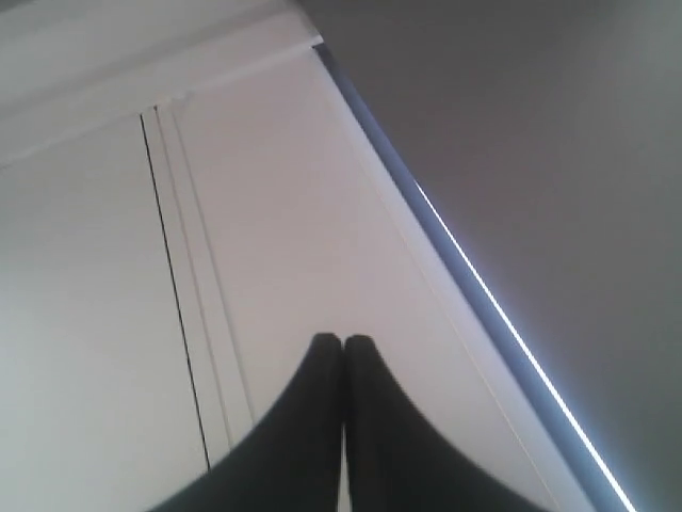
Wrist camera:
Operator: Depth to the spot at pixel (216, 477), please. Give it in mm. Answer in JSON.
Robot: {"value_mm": 63}
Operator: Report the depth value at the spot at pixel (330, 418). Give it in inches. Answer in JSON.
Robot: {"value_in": 3}
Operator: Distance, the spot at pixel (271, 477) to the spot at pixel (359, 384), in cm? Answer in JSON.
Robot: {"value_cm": 3}
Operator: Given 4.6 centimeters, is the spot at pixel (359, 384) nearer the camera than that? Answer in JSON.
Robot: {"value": false}
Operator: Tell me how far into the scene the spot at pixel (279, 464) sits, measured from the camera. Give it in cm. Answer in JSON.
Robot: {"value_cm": 7}
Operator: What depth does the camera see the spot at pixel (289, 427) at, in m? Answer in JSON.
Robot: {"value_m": 0.08}
